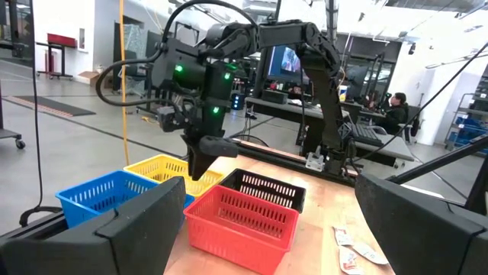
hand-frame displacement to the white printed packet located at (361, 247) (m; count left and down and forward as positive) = [-0.193, 0.270, 0.245]
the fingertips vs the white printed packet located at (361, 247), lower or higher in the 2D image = higher
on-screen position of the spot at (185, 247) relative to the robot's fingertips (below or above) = below
